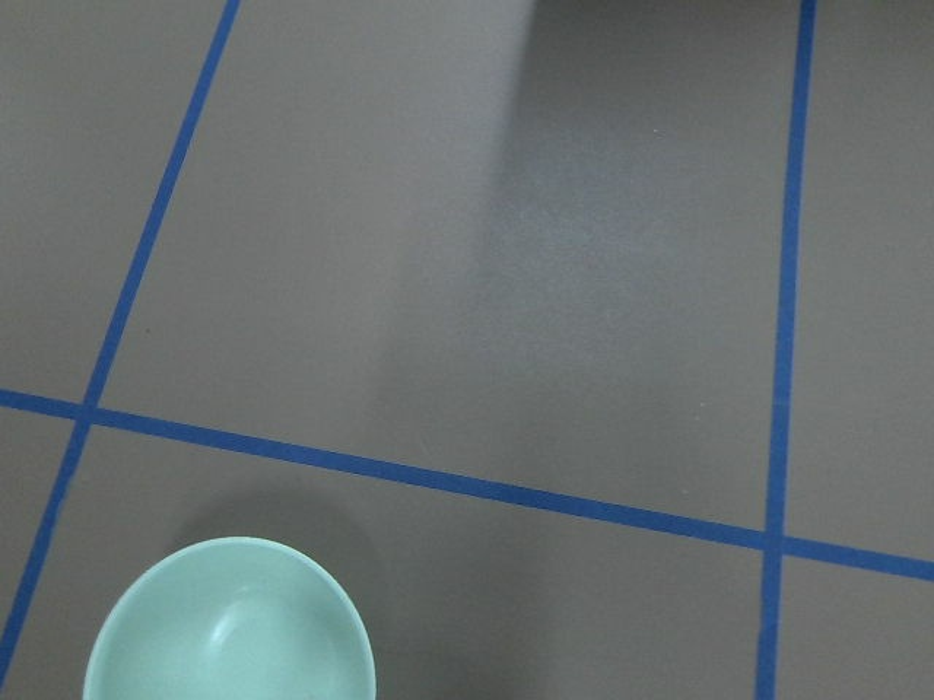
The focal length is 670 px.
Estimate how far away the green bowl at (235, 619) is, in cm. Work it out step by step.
Real span ~ 12.3 cm
Opposite edges: (107, 618), (359, 618)
Span in the image = 359 - 107 = 252 px
Depth = focal length * real span / span in the image = 670 * 12.3 / 252 = 32.7 cm
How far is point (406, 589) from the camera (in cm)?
36.9
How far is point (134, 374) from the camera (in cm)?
40.9
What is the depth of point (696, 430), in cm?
38.5
